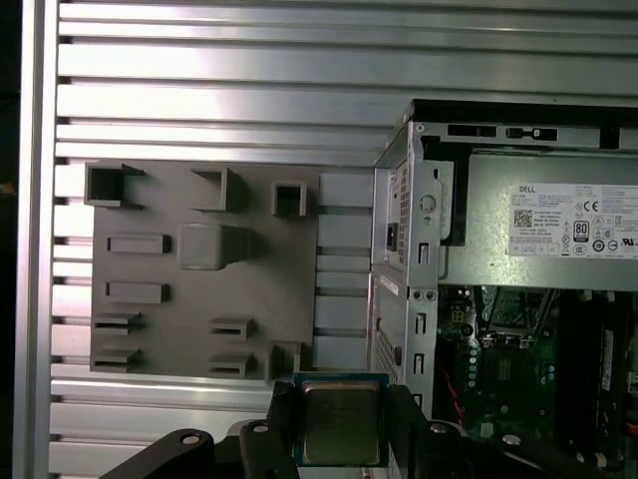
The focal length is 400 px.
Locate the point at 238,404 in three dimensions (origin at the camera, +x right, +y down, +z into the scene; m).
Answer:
(-0.080, 0.158, 0.388)

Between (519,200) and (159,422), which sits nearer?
(519,200)

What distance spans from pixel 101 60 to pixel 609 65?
0.500 meters

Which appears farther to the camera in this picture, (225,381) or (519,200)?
(225,381)

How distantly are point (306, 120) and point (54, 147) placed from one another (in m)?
0.253

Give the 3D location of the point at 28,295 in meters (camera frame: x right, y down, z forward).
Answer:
(-0.293, 0.052, 0.392)

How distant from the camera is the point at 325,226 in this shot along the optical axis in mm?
386

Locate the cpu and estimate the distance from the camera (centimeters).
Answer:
(341, 422), 14.8 centimeters

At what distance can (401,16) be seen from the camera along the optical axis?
1.250 ft

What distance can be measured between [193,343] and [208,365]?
0.028 metres

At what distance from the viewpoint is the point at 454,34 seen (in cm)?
38.1

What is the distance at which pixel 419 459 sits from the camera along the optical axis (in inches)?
3.90

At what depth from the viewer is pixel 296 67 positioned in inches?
15.10

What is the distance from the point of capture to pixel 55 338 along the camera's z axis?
0.392 m

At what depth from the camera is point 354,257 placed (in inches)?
15.18

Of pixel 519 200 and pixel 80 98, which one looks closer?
pixel 519 200

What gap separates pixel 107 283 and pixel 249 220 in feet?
0.486

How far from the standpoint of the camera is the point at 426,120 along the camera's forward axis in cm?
21.5
